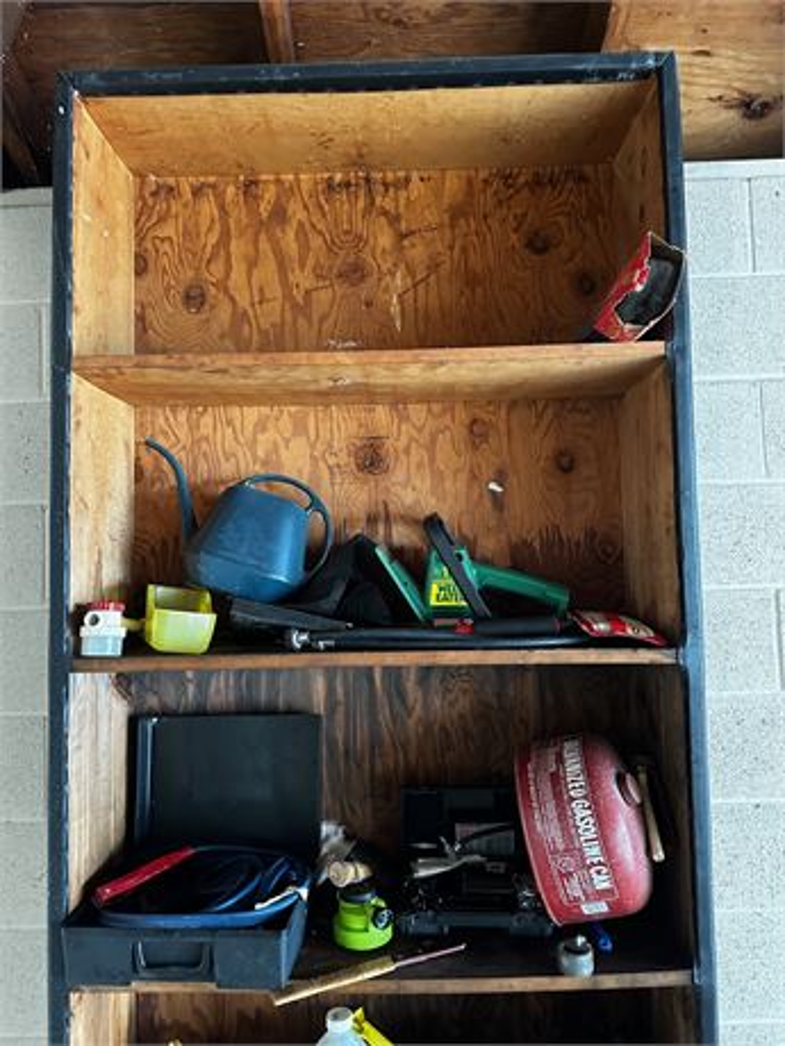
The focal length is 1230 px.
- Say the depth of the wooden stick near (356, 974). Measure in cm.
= 187
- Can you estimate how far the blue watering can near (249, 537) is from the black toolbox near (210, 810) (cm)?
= 50
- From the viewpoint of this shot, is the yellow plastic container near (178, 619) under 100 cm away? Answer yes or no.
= no
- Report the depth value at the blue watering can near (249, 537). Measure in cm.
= 200
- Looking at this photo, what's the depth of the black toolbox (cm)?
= 213
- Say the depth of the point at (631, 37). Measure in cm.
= 217
